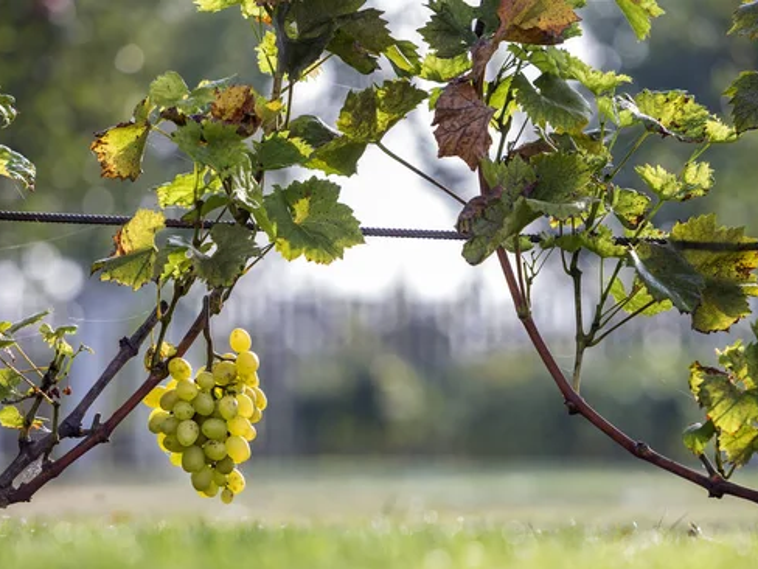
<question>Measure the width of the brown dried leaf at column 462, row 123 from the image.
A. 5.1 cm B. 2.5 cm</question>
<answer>A.</answer>
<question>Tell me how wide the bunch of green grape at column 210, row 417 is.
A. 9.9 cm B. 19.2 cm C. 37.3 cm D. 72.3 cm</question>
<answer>A.</answer>
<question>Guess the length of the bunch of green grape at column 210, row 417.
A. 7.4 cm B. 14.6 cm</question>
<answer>B.</answer>
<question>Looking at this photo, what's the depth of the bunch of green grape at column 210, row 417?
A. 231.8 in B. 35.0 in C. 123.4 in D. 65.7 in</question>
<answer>D.</answer>
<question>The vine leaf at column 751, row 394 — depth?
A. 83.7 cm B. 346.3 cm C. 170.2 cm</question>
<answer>C.</answer>
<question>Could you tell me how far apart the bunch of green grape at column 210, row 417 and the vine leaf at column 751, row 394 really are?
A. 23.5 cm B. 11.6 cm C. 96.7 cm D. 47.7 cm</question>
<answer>D.</answer>
